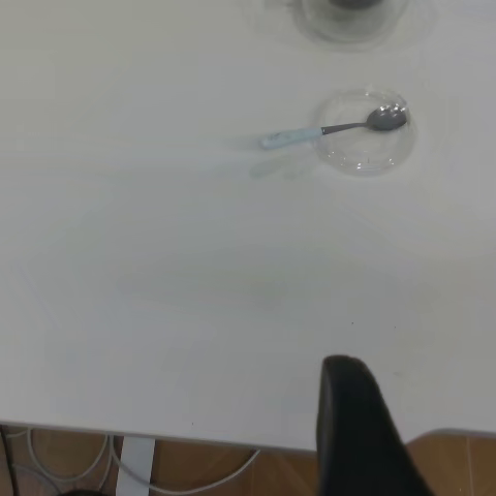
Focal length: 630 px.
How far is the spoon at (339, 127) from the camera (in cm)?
54.9
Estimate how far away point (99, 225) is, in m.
0.53
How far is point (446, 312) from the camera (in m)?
0.48
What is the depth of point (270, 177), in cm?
54.1
